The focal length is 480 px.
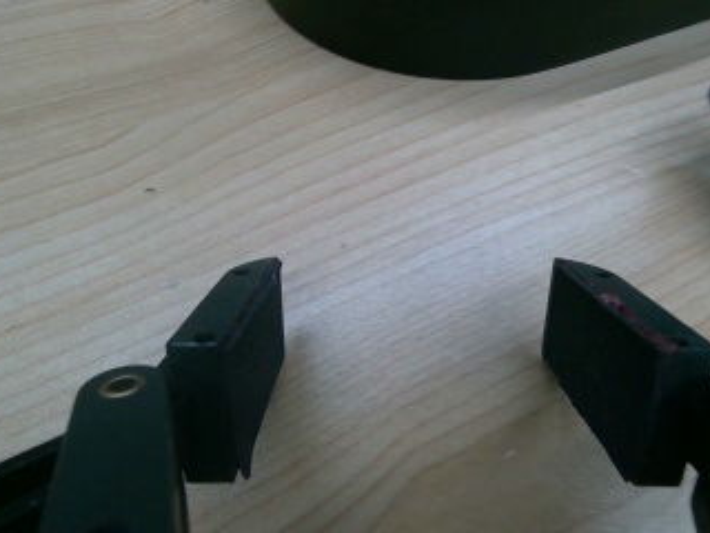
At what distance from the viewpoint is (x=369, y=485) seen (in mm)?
95

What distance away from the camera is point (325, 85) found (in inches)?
5.81

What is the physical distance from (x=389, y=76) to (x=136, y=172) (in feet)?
0.26

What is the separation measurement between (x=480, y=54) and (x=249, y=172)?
7.5 centimetres

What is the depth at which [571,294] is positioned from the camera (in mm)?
82

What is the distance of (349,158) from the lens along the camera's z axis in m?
0.13

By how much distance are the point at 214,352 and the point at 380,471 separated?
0.05 m

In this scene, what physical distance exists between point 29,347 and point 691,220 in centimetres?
16.4

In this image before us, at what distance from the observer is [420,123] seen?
13.9cm

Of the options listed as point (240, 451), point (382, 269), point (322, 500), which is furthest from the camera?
point (382, 269)

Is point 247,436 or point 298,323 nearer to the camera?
point 247,436

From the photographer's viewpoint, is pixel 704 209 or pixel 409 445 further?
pixel 704 209

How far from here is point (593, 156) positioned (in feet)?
0.43

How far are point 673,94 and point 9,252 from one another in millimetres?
191

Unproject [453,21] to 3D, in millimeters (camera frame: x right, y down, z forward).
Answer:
(27, -67, 130)

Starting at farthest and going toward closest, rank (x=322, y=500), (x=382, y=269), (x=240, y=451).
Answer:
(x=382, y=269)
(x=322, y=500)
(x=240, y=451)

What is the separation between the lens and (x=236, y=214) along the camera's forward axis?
0.413ft

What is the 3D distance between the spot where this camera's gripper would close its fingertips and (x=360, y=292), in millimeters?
12

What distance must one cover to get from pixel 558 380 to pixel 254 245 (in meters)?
0.08

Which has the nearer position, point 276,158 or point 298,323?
point 298,323

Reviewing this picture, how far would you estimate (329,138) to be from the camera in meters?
0.14

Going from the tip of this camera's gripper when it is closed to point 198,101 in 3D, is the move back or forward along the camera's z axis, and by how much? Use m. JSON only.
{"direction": "forward", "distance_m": 0.034}

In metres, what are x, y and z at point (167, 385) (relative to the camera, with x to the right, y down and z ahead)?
(-0.026, 0.016, 0.066)

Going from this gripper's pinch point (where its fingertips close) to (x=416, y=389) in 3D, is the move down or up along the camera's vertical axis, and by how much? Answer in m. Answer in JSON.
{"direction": "down", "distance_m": 0.020}

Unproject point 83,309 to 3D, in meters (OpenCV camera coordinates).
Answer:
(-0.064, 0.010, 0.114)

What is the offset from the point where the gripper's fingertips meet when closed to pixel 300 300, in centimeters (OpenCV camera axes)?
(-2.6, 0.2, 0.2)

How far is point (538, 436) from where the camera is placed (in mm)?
98
